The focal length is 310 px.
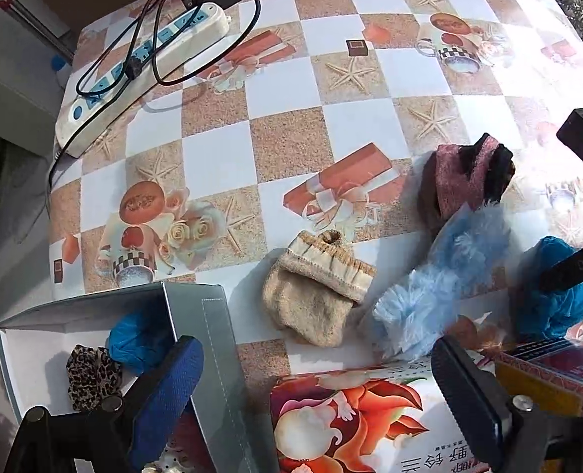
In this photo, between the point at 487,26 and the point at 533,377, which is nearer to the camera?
the point at 533,377

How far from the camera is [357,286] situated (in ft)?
0.63

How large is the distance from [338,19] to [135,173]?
26.5 cm

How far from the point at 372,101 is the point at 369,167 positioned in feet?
0.22

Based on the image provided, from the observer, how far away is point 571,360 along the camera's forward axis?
12.5 cm

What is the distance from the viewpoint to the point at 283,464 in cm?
15.7

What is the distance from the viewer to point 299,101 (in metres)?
0.26

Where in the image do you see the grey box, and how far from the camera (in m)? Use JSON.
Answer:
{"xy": [225, 365], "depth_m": 0.198}

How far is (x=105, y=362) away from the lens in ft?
0.68

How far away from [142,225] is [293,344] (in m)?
0.17

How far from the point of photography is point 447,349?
3.69 inches

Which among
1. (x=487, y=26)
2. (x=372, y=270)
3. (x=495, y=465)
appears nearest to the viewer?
(x=495, y=465)

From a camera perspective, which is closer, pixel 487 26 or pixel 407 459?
pixel 407 459

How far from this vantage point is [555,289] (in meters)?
0.16

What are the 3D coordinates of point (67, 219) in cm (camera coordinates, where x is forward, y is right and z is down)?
(27.2, -24.8, -2.3)

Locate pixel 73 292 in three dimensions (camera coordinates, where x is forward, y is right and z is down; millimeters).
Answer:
(259, -232, 54)

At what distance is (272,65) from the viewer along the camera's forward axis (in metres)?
0.27

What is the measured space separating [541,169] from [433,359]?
0.26 metres
